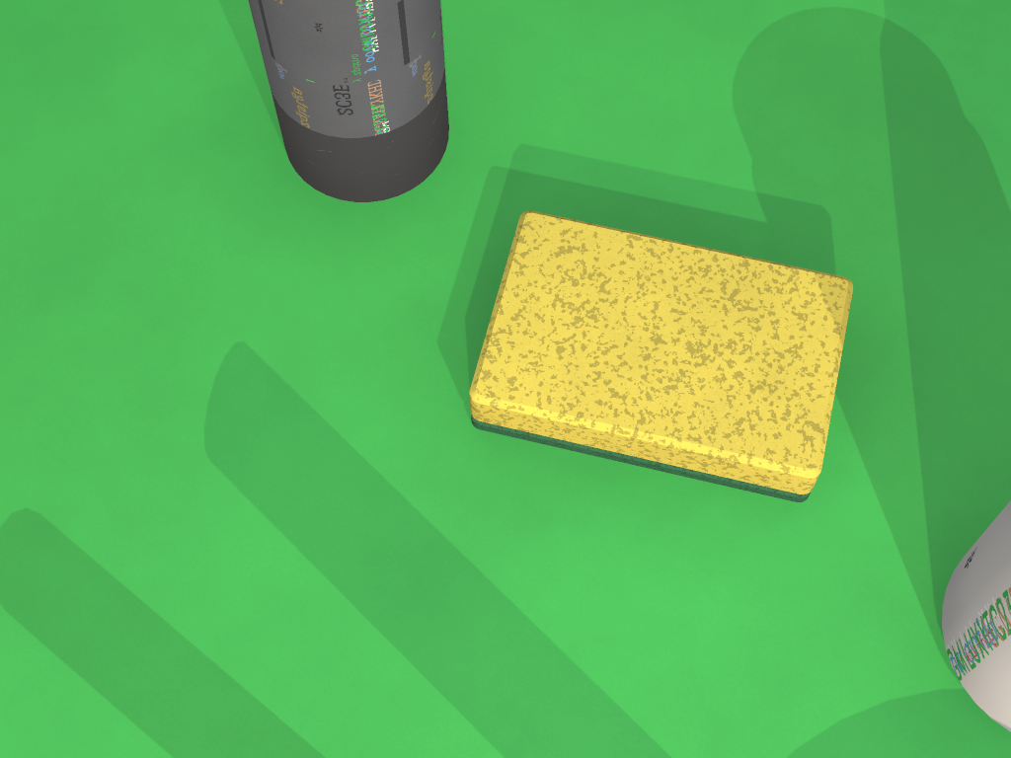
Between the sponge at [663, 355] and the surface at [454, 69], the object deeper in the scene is the surface at [454, 69].
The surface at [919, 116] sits 21.6 in from the camera.
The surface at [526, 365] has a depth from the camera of 18.9 in.
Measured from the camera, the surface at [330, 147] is 19.9 in away.
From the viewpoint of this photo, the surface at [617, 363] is 18.9 in away.
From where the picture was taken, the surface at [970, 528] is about 18.9 in away.
